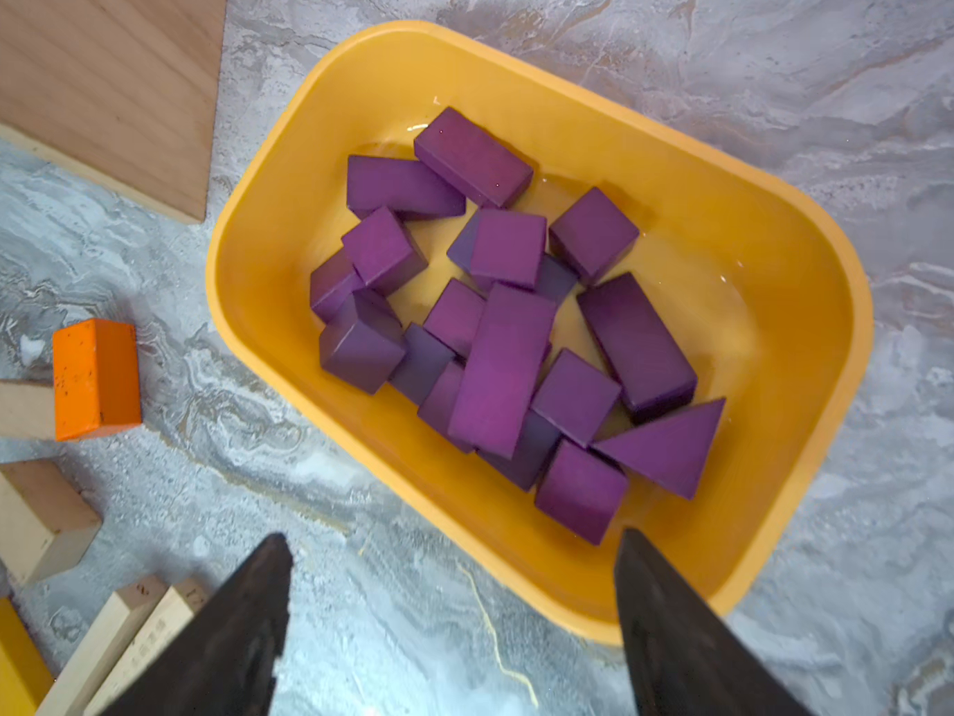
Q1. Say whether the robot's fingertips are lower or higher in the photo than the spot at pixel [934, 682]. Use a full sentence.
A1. In the photo, the robot's fingertips appear higher than the spot at pixel [934, 682].

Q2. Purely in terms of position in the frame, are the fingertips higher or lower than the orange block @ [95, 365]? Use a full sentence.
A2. The fingertips are lower in the frame.

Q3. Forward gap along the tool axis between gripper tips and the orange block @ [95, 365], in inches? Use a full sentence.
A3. The forward offset of the orange block @ [95, 365] from the gripper's fingertips along the gripper's axis is 6.0 in.

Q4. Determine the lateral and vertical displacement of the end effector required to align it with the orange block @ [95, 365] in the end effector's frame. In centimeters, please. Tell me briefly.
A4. Shift 19.7 cm left and 6.3 cm down.

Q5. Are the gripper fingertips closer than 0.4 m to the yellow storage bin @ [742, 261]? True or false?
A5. True

